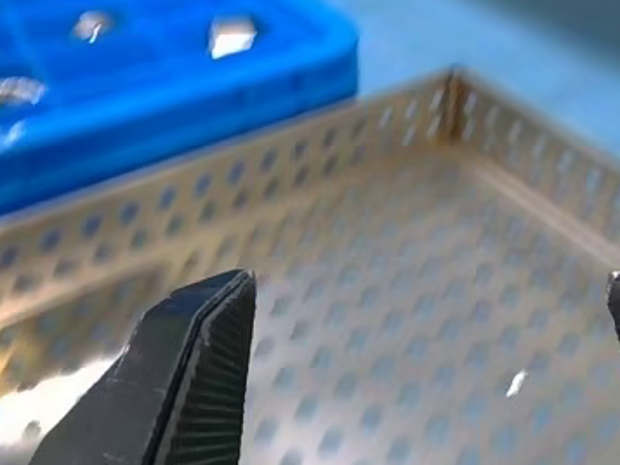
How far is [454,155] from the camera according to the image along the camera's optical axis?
31.3 centimetres

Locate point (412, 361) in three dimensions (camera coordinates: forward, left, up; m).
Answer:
(0.234, -0.035, -0.045)

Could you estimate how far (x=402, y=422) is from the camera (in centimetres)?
21.6

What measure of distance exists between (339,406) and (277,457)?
1.04 inches

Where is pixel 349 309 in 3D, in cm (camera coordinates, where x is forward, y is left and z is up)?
(25.4, -1.5, -2.9)

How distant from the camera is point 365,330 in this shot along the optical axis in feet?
0.807

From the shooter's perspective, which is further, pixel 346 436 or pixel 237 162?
pixel 237 162

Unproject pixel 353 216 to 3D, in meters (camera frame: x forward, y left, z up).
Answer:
(0.293, -0.019, 0.007)

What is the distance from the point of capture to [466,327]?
0.244 metres

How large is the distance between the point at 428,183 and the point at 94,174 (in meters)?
0.140

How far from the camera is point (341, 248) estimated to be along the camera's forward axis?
27.9cm

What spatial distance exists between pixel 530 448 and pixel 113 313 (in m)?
0.150

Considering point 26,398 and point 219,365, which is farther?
point 26,398

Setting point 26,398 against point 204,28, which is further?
point 204,28

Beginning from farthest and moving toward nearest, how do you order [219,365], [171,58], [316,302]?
1. [171,58]
2. [316,302]
3. [219,365]

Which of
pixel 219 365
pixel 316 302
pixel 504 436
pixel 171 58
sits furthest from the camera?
pixel 171 58

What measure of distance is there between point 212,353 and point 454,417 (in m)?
0.154

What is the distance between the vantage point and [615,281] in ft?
0.326

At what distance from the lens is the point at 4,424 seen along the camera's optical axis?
0.708 ft

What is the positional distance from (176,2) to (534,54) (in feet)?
0.703

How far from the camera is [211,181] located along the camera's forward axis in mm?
270

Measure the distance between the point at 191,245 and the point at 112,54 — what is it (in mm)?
135

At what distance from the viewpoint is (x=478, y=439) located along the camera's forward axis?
8.22 inches
